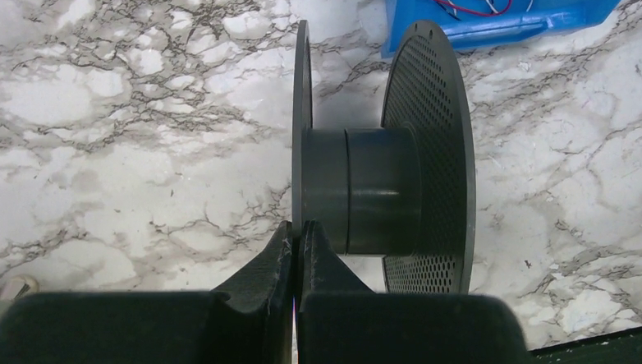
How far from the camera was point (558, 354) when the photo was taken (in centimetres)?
35.6

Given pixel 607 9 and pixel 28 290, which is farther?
pixel 28 290

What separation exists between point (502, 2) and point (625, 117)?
15.4 cm

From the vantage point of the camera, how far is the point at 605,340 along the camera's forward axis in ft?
1.163

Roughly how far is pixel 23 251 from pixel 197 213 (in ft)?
0.575

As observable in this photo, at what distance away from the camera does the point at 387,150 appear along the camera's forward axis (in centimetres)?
18.2

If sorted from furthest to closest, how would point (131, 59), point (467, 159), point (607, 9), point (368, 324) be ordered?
point (131, 59) → point (607, 9) → point (467, 159) → point (368, 324)

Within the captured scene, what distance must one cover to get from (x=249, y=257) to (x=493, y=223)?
0.233m

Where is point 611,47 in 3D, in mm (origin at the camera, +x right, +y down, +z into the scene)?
(252, -117, 306)

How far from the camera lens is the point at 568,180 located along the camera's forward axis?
1.069 ft

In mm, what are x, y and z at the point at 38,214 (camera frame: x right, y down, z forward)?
(-267, 31, 331)

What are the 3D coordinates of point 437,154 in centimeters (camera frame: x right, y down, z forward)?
(5.1, -1.2, 15.6)

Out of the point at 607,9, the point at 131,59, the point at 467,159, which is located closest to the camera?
the point at 467,159

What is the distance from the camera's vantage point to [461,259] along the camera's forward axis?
0.138 m

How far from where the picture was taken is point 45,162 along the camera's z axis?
0.323 m

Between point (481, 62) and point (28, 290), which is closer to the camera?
point (481, 62)

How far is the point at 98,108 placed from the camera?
31.5 cm

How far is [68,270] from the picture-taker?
341 millimetres

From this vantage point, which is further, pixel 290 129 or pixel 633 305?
pixel 633 305

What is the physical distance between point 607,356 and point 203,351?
0.470 m

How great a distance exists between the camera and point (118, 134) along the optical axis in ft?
1.046

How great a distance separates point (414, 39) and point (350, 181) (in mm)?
78

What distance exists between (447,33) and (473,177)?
0.528 feet
